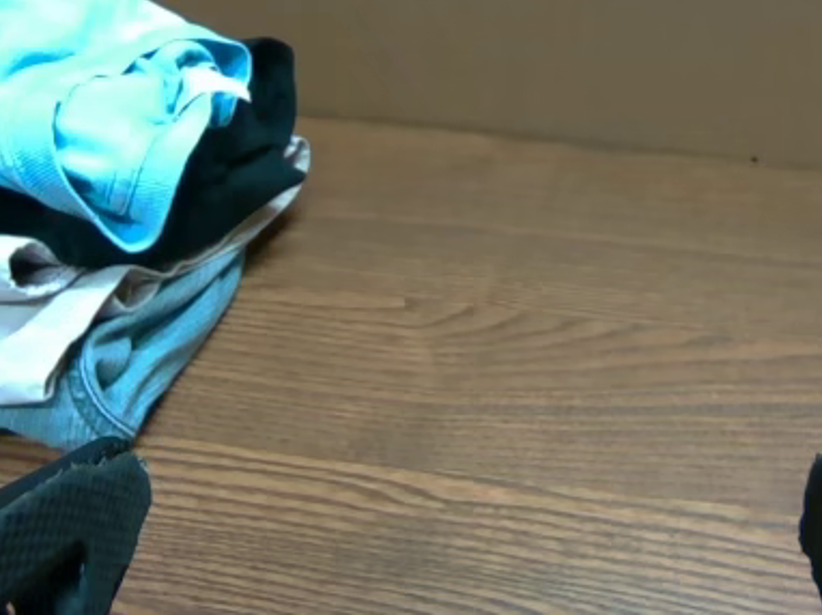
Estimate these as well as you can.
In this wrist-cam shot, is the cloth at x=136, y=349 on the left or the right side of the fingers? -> left
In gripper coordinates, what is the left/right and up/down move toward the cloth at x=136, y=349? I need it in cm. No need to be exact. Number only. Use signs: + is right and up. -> (-15, -12)
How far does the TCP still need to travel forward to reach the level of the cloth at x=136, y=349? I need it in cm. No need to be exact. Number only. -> 19
